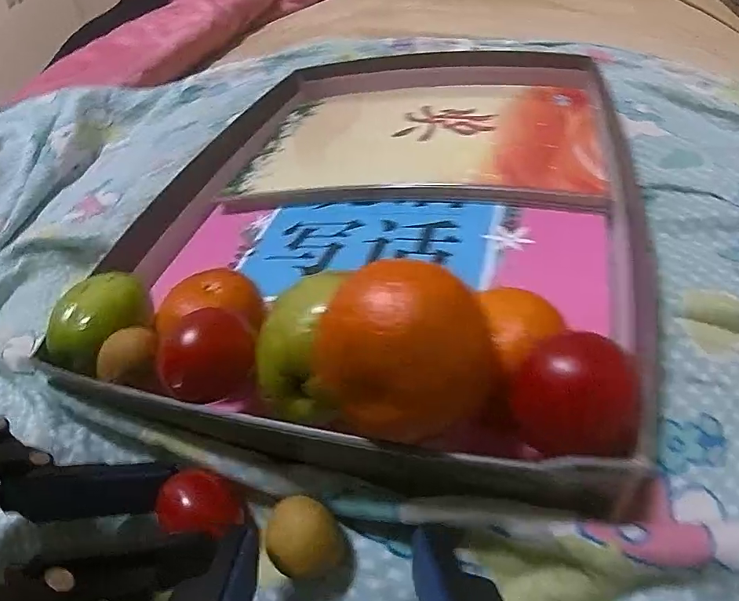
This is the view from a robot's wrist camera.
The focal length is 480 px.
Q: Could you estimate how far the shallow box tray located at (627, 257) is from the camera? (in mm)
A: 156
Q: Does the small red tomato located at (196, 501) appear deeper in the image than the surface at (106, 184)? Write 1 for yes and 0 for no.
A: 0
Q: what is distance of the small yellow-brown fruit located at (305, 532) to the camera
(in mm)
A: 114
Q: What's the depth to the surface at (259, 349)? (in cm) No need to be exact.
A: 14
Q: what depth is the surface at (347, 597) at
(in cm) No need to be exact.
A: 12
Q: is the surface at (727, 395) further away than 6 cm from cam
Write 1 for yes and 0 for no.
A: 1
